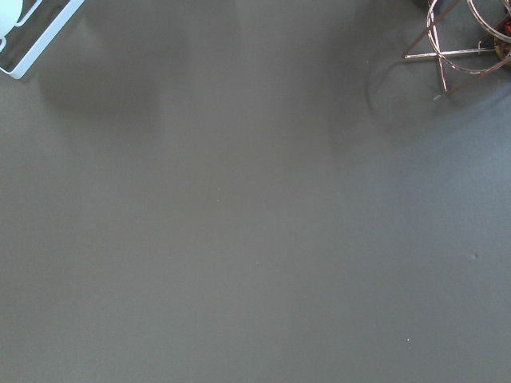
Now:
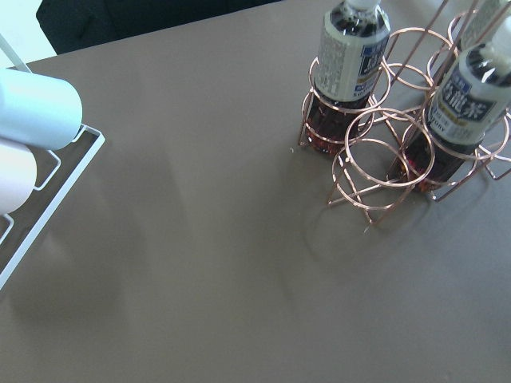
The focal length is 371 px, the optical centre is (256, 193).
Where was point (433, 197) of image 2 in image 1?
out of view
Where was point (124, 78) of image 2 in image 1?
out of view
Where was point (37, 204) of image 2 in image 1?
out of view
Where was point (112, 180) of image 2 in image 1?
out of view
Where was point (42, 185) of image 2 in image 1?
out of view
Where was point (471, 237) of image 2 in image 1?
out of view
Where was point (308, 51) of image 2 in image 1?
out of view
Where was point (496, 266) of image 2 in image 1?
out of view
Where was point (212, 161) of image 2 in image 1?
out of view
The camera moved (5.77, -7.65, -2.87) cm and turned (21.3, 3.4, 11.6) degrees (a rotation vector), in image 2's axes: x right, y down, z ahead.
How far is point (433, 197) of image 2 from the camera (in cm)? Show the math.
Match in image 1: out of view, so can't triangulate
Depth: about 48.8 cm
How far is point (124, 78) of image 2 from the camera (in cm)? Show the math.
Match in image 1: out of view, so can't triangulate
Depth: about 55.5 cm
